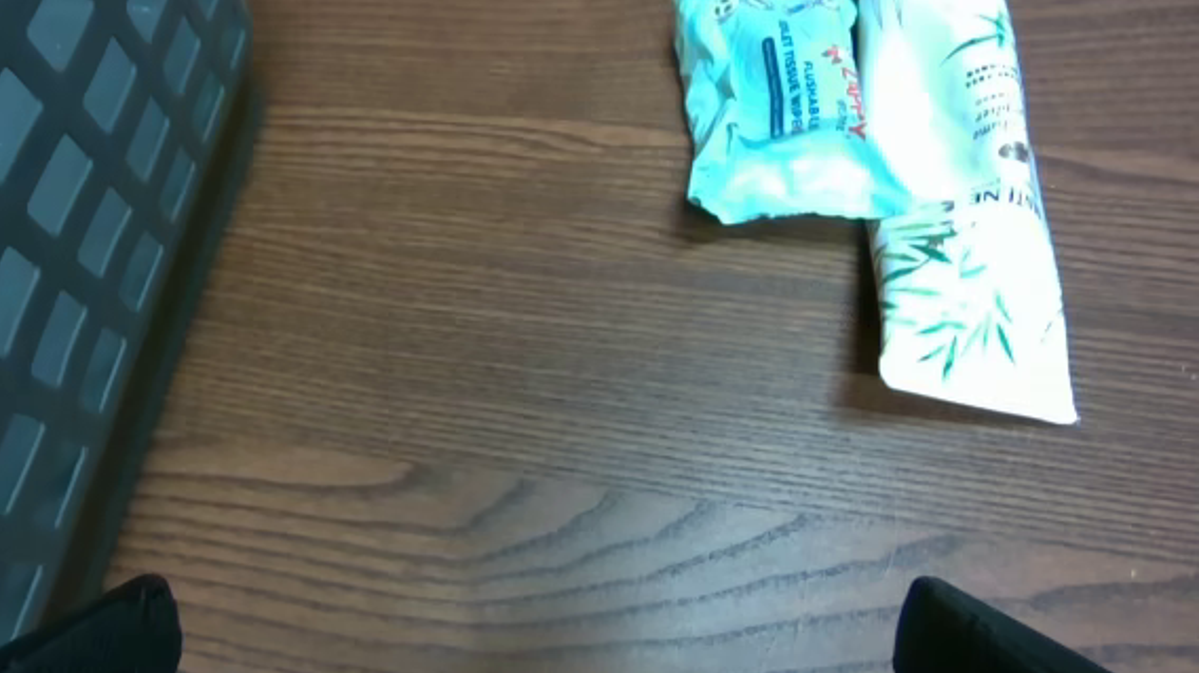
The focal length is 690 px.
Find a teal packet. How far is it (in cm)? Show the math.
Pixel: (784, 157)
Edge pixels: (686, 108), (861, 102)
Apparent size = sqrt((861 - 686)^2 + (108 - 102)^2) = 175 px
True size ≈ 6.4 cm
Distance = focal length * true size / apparent size = 690 * 6.4 / 175 = 25.2 cm
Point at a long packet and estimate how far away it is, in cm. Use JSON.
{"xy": [961, 254], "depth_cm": 22.5}
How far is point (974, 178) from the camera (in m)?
0.23
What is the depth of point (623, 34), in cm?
31.8
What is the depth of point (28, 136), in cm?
16.3
